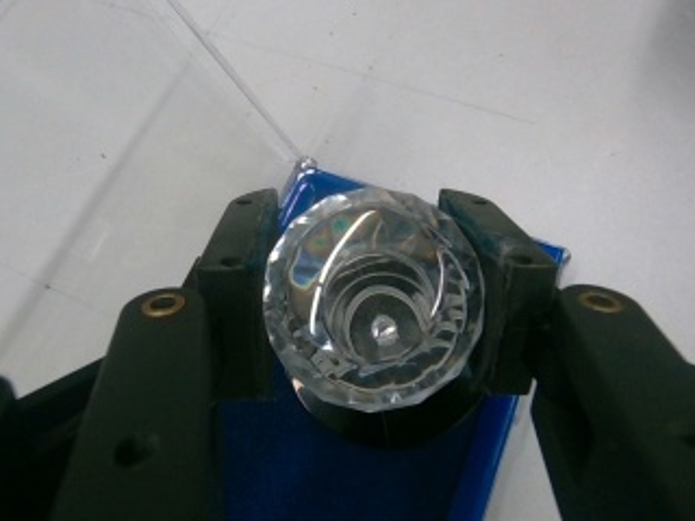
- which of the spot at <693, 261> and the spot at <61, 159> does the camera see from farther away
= spot at <61, 159>
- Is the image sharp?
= No, it looks somewhat soft and grainy.
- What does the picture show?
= A dark two-jawed gripper holds a round, clear, faceted object over a blue item with clear plastic edges on a whitish surface.
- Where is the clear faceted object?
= It is between the two dark gripper jaws, above the blue surface.
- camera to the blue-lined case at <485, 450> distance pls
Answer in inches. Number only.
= 4.7
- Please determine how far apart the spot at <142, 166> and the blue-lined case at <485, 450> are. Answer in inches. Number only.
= 5.9
